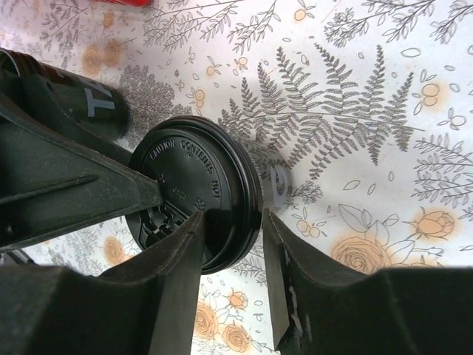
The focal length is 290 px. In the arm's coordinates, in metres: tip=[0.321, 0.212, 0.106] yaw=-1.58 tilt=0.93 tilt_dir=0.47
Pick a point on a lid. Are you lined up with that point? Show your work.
Lid: at (191, 184)
Going straight down, the gripper lands at: (234, 218)
Gap right in the picture ≈ -0.024 m
Gap up in the picture ≈ 0.017 m
Picture right, in the arm's axes = (cos(yaw), sin(yaw)) = (cos(-1.58), sin(-1.58)) = (-0.009, -1.000)
Picture up, in the arm's axes = (-sin(yaw), cos(yaw)) = (1.000, -0.009)
Move = gap right · picture right + gap up · picture up = -0.024 · (-0.009, -1.000) + 0.017 · (1.000, -0.009) = (0.017, 0.024) m
Target = tip + move = (0.321, 0.212) + (0.017, 0.024) = (0.338, 0.236) m
Length of the move = √(0.017² + 0.024²) = 0.029 m
Lined up (within 0.02 m)? 0.029 ≥ 0.02, so no
